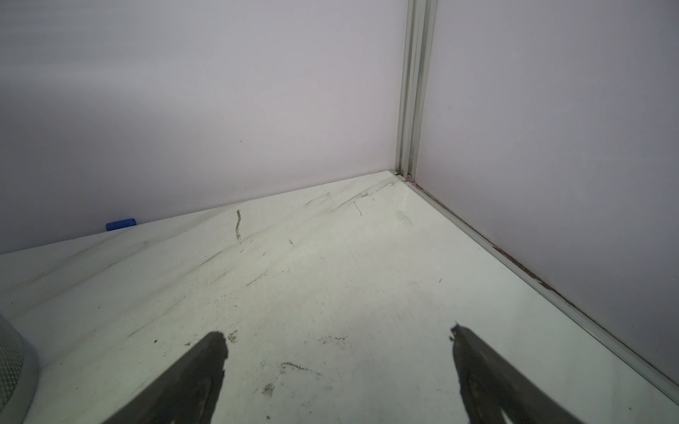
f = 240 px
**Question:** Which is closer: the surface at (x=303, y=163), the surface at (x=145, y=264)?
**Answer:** Going with the surface at (x=145, y=264).

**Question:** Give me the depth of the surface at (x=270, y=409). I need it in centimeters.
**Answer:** The depth is 16.6 centimetres.

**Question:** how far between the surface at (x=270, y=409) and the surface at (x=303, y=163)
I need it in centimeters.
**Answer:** It's about 34.0 centimetres.

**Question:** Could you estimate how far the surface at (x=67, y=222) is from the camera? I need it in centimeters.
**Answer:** Depth: 35.3 centimetres.

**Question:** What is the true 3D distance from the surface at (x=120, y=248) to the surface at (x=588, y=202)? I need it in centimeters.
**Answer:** 54.3 centimetres

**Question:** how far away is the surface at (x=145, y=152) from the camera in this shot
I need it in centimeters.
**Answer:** 34.6 centimetres or so.

